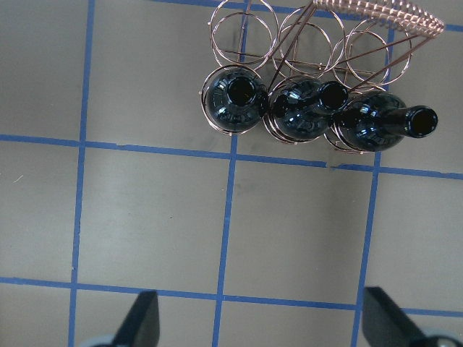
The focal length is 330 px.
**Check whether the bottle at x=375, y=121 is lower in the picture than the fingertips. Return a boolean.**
False

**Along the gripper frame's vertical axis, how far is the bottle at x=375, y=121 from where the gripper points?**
Up 97 mm

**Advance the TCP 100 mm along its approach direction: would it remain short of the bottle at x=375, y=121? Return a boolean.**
True

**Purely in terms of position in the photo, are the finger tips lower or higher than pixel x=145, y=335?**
Higher

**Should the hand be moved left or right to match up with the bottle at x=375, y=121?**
Right

